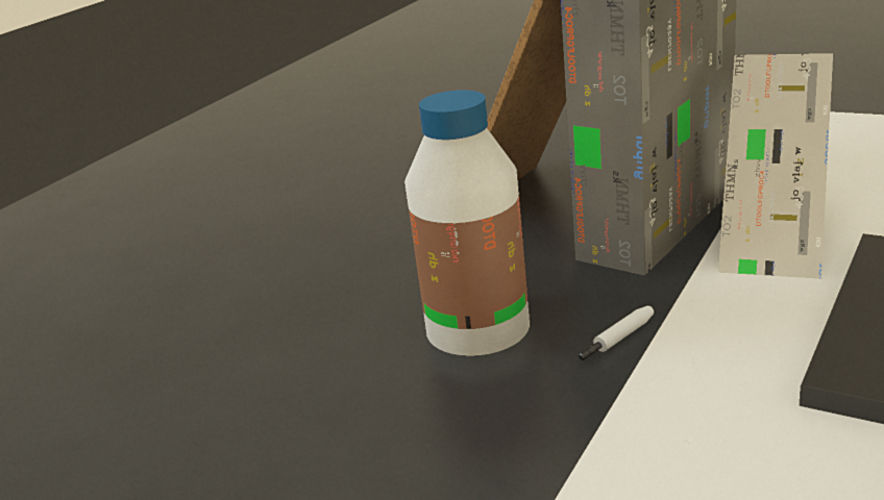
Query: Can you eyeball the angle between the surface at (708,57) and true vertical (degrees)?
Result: 0
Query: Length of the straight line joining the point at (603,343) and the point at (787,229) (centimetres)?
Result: 13
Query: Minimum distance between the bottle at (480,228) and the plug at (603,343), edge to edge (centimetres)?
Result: 3
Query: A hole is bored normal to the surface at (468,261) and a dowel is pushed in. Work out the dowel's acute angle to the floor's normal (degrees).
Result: 90
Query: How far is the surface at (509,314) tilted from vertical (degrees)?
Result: 1
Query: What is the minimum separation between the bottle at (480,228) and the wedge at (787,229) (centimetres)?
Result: 11
